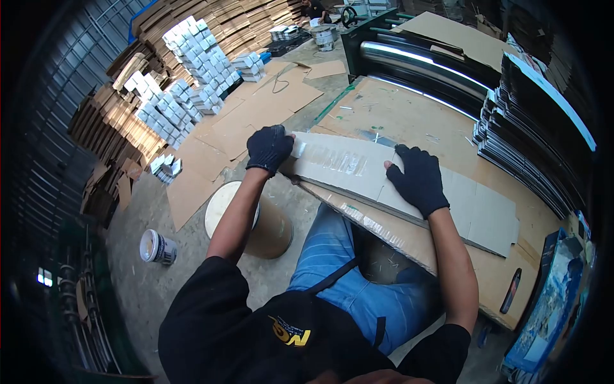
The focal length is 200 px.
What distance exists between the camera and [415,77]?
656mm

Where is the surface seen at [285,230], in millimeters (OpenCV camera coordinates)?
(-111, 214, 1198)

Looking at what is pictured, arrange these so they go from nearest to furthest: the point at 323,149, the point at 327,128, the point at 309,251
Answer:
the point at 323,149, the point at 327,128, the point at 309,251

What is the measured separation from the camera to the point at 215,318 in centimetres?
18.0

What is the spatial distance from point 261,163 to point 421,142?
408mm

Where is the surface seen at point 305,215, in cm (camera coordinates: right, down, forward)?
(2.0, 13.6, 135.4)

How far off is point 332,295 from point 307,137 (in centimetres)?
44.4

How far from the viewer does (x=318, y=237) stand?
642 millimetres

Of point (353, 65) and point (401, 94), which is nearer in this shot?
point (401, 94)

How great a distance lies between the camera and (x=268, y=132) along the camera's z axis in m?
0.415

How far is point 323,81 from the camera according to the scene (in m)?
1.928

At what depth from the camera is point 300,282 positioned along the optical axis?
55.8 centimetres

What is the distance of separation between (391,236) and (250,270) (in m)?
1.162

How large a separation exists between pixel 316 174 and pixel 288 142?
99 millimetres

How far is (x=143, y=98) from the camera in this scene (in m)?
1.571

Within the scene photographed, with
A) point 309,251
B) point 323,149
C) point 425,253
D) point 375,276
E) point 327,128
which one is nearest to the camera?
point 425,253

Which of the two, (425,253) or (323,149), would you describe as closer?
(425,253)

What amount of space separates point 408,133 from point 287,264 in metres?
1.077

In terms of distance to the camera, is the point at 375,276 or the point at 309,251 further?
the point at 375,276

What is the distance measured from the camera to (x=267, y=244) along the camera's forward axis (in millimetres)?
1200

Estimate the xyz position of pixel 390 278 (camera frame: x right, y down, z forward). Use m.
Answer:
(0.513, 0.488, 1.006)

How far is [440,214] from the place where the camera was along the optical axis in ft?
0.954

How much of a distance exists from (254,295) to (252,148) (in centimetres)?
114.9
